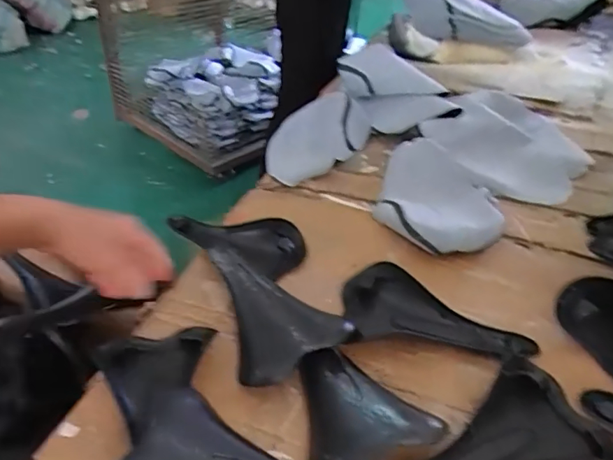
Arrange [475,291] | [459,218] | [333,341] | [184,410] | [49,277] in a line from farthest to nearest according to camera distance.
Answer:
[49,277] → [459,218] → [475,291] → [333,341] → [184,410]

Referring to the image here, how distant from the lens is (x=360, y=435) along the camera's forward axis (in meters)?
0.54

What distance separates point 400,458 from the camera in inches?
21.30

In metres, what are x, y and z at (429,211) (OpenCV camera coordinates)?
(0.205, -0.031, 0.884)

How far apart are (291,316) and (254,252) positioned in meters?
0.17

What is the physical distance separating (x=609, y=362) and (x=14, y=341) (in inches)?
42.64

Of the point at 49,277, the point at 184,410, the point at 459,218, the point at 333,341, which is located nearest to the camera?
the point at 184,410

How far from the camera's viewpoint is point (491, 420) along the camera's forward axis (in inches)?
23.35

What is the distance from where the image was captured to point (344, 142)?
3.677 feet

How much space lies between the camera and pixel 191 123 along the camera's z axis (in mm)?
2167

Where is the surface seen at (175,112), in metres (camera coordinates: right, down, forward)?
(-0.557, -0.502, 2.170)

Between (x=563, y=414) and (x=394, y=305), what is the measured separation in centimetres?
23.4

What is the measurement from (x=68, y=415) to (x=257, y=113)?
171.1 cm

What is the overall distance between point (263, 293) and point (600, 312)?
0.44m

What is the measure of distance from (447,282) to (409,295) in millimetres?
95

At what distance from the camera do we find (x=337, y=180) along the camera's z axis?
1.01m

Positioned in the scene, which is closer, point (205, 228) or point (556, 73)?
point (205, 228)

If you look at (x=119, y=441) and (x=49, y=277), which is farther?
(x=49, y=277)

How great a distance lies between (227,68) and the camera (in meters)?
2.25

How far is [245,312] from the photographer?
67.7 centimetres

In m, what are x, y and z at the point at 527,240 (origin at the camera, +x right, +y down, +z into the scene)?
(0.361, 0.018, 0.875)

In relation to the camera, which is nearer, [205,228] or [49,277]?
[205,228]

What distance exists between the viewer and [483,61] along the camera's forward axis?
1.33 metres
